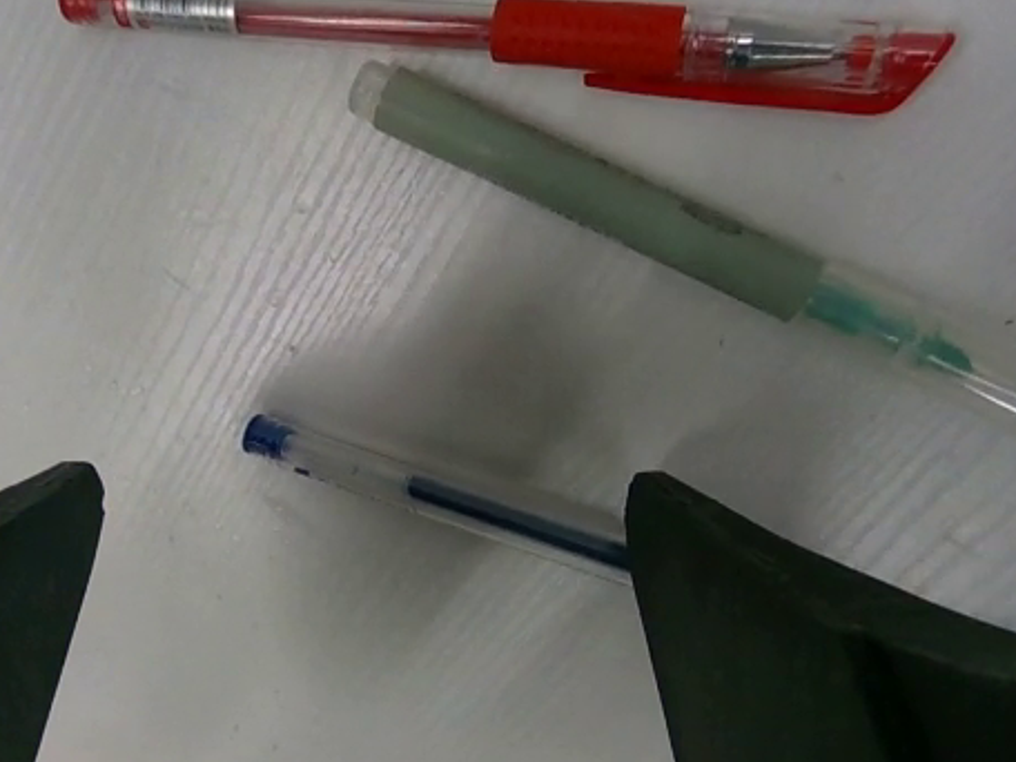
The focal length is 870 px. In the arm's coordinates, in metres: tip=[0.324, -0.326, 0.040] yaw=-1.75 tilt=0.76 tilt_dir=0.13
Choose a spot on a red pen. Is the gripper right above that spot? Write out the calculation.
Red pen: at (633, 47)
Going straight down, the gripper lands at: (390, 458)
Gap right in the image: about 0.042 m
Gap up in the image: about 0.072 m
Image right, in the arm's axes = (cos(yaw), sin(yaw)) = (cos(-1.75), sin(-1.75)) = (-0.178, -0.984)
Image up, in the arm's axes = (-sin(yaw), cos(yaw)) = (0.984, -0.178)
Move = gap right * image right + gap up * image up = 0.042 * (-0.178, -0.984) + 0.072 * (0.984, -0.178) = (0.063, -0.054) m
Target = tip + move = (0.324, -0.326) + (0.063, -0.054) = (0.387, -0.380) m
Distance to move = sqrt(0.063^2 + (-0.054)^2) = 0.083 m
Lined up (within 0.02 m)? 0.083 >= 0.02, so no
